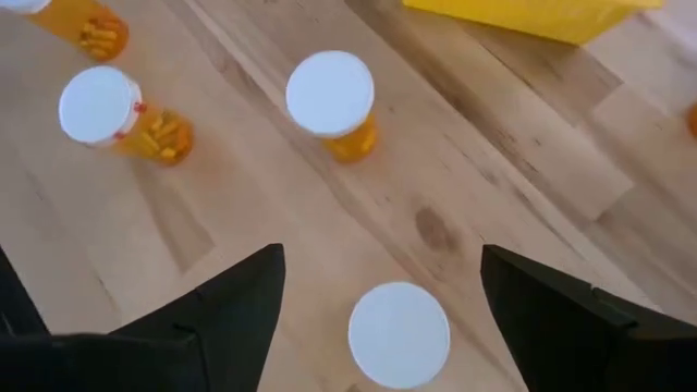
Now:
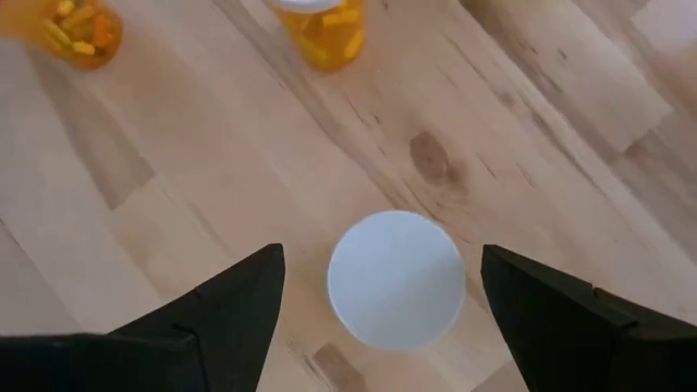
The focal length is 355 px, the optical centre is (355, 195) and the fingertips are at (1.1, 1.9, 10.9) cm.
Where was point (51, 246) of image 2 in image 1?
[136, 302]
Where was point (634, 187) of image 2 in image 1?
[606, 248]
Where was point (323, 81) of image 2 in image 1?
[345, 169]
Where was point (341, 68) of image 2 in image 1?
[359, 159]
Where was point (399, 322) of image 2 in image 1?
[401, 366]
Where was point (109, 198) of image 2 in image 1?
[180, 265]
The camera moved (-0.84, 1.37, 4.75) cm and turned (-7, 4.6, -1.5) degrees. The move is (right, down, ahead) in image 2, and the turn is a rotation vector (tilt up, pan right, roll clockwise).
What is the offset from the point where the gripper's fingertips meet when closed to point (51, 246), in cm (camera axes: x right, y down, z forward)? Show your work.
In image 1: (136, 302)
Lens distortion: small
Without the rotation = (136, 302) rotated by (7, -4.6, 1.5) degrees = (99, 254)
Parallax in x = 99 − 51 = 48 px
Pixels from centre = 99 − 355 = -256 px
Depth = (focal length × move right − pixels from centre × move ahead) / parallax = (355 × (-0.84) − (-256) × 4.75) / 48 = (-298.2 − (-1216)) / 48 = 917.8 / 48 = 19.1 cm
Right of the camera ≈ -16.6 cm
Down from the camera ≈ 2.8 cm
From the fingertips = (right, down, depth) − fingertips = (-16.6, 2.8, 19.1) − (1.1, 1.9, 10.9) = (-17.7, 0.9, 8.2) cm
Between the fingers? no
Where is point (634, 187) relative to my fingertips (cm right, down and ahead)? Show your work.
In image 1: (606, 248)
Lens distortion: small
Without the rotation = (606, 248) rotated by (7, -4.6, 1.5) degrees = (562, 208)
Parallax in x = 562 − 634 = -72 px
Pixels from centre = 562 − 355 = 207 px
Depth = (focal length × move right − pixels from centre × move ahead) / parallax = (355 × (-0.84) − 207 × 4.75) / (-72) = (-298.2 − 983.25) / (-72) = -1281.45 / (-72) = 17.8 cm
Right of the camera ≈ 14.2 cm
Down from the camera ≈ -0.4 cm
From the fingertips = (right, down, depth) − fingertips = (14.2, -0.4, 17.8) − (1.1, 1.9, 10.9) = (13.1, -2.3, 6.9) cm
Between the fingers? no
